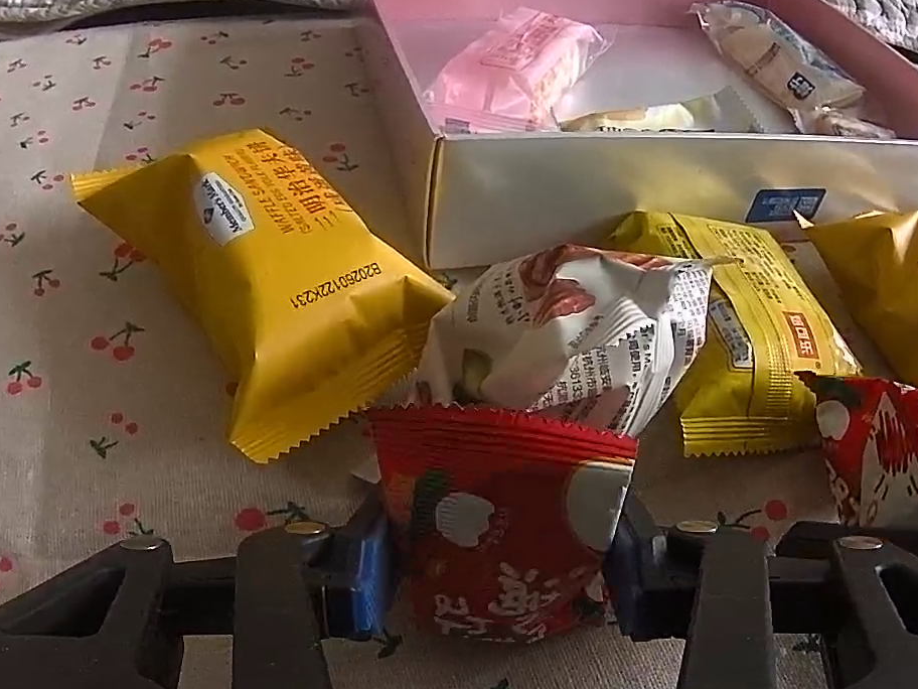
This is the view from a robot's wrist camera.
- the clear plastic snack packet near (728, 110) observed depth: 29.6 centimeters
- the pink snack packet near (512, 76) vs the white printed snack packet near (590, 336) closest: the white printed snack packet
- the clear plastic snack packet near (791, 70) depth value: 34.4 centimeters
